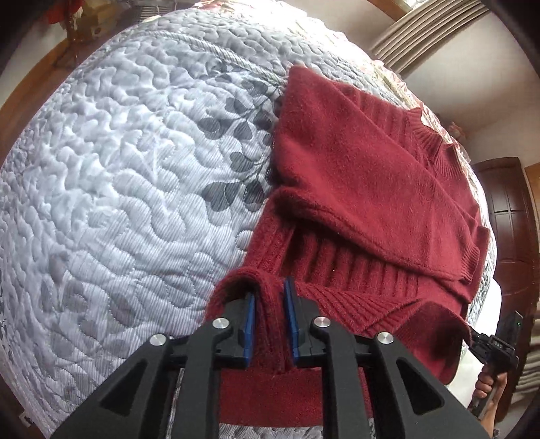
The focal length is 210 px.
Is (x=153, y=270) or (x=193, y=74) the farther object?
(x=193, y=74)

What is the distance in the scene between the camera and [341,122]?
188 millimetres

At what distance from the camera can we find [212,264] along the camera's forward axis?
5.51 inches

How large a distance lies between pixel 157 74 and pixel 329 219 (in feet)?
0.724

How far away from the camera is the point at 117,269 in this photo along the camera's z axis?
10.3 centimetres

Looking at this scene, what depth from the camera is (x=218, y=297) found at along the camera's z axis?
0.112m

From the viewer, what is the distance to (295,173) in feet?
0.496

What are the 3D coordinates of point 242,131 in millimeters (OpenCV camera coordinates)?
(-25, -87, 169)

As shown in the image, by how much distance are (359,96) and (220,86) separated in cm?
16.8

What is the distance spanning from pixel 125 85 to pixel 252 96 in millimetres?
135

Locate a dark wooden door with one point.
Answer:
[506,220]

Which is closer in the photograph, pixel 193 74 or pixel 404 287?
pixel 193 74

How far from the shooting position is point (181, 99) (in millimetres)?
143

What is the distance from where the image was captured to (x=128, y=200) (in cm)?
11.3

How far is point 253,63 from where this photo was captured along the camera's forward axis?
182mm

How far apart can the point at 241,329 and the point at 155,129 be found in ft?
0.496

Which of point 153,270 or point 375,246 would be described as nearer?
point 153,270

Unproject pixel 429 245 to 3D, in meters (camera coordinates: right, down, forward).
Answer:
(0.196, 0.019, 0.201)

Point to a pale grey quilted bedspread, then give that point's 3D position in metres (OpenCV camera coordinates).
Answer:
(118, 168), at (-0.107, -0.043, 0.113)

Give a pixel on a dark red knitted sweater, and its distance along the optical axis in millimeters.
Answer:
[354,176], 185 millimeters
